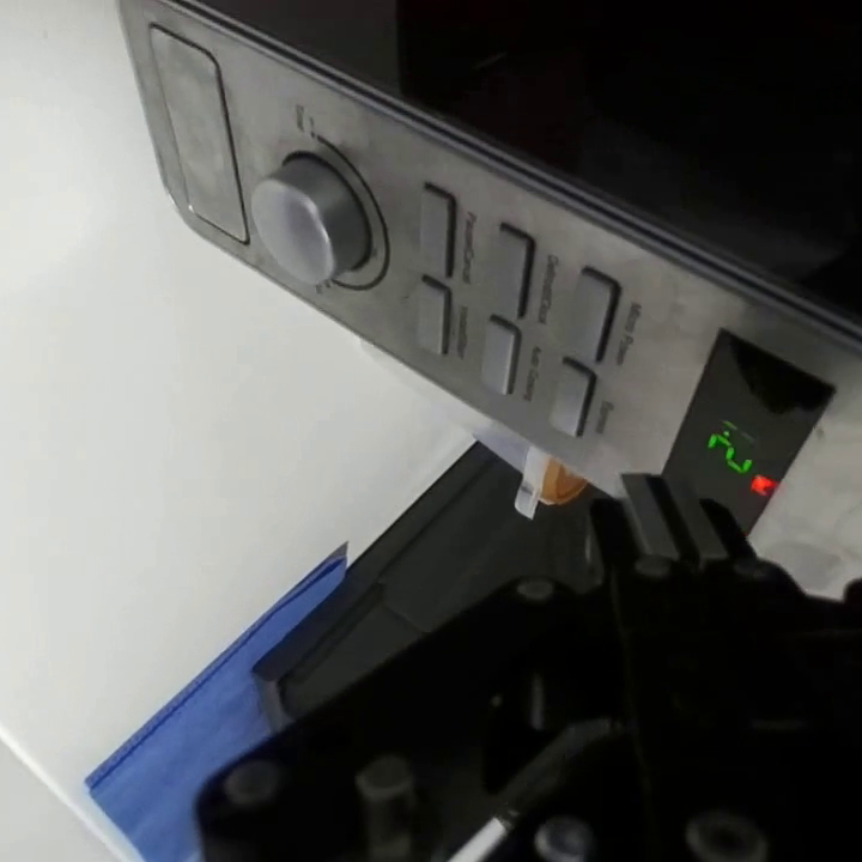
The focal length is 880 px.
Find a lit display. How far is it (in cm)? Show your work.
Pixel: (747, 420)
Edge pixels: (692, 401), (793, 460)
Apparent size = √((793 - 692)² + (460 - 401)²) = 117 px
Physical size ≈ 2.4 cm
Depth = focal length × physical size / apparent size = 880 × 2.4 / 117 = 18.1 cm
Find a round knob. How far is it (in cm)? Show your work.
Pixel: (310, 222)
Edge pixels: (271, 173), (351, 269)
Apparent size = √((351 - 271)² + (269 - 173)²) = 125 px
Physical size ≈ 3.1 cm
Depth = focal length × physical size / apparent size = 880 × 3.1 / 125 = 21.8 cm
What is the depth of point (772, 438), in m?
0.182
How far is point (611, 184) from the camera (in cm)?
17.0
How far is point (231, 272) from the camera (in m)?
0.353
